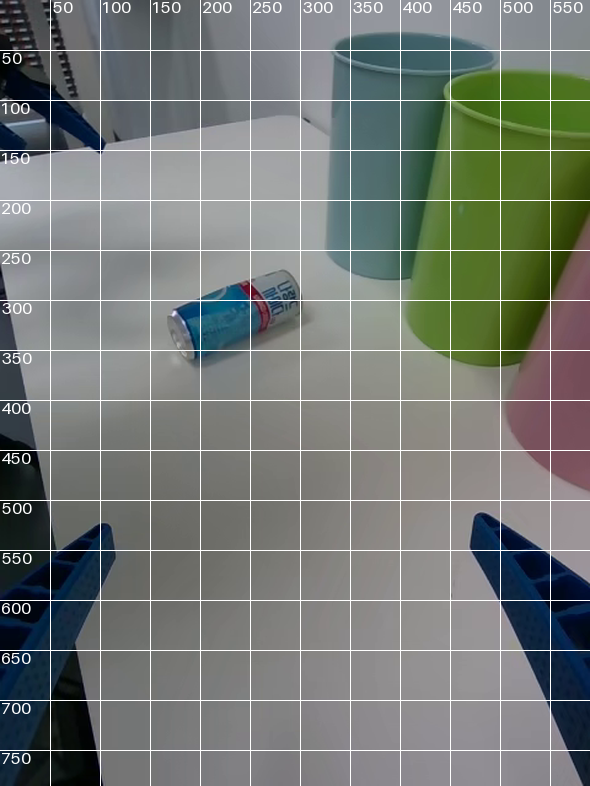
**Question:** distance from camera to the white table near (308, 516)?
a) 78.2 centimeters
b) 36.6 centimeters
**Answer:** b) 36.6 centimeters

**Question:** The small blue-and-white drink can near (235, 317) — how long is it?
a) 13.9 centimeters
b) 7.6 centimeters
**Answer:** a) 13.9 centimeters

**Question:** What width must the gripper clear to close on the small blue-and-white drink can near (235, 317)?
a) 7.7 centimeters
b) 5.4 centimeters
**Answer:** b) 5.4 centimeters

